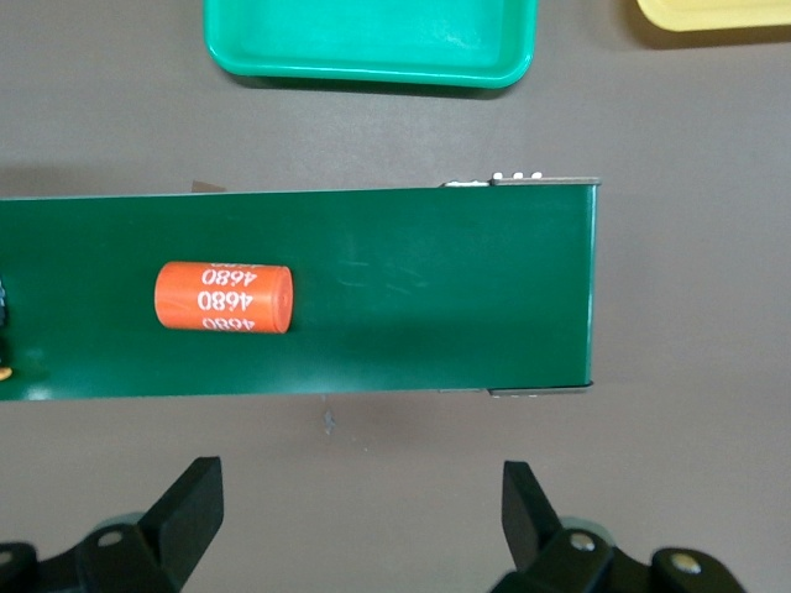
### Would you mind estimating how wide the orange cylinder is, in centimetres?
4.4 centimetres

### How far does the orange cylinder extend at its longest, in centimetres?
8.9 centimetres

